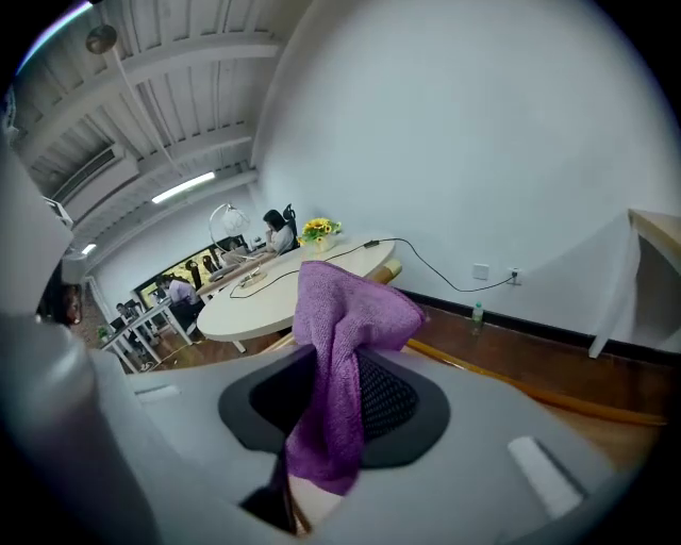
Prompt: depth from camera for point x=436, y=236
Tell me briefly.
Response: I'd estimate 84.6 centimetres.

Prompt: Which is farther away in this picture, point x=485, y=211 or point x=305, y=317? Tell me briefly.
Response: That's point x=485, y=211.

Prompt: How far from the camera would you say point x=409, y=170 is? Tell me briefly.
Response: The depth is 78.9 centimetres.

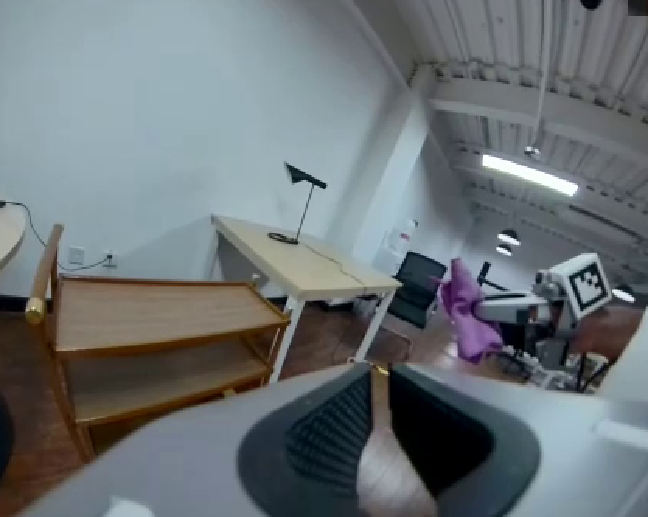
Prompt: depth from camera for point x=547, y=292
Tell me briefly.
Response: I'd estimate 22.6 centimetres.

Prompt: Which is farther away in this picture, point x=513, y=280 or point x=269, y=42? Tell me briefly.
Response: That's point x=513, y=280.

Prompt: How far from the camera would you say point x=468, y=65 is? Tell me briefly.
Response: The depth is 170.2 centimetres.

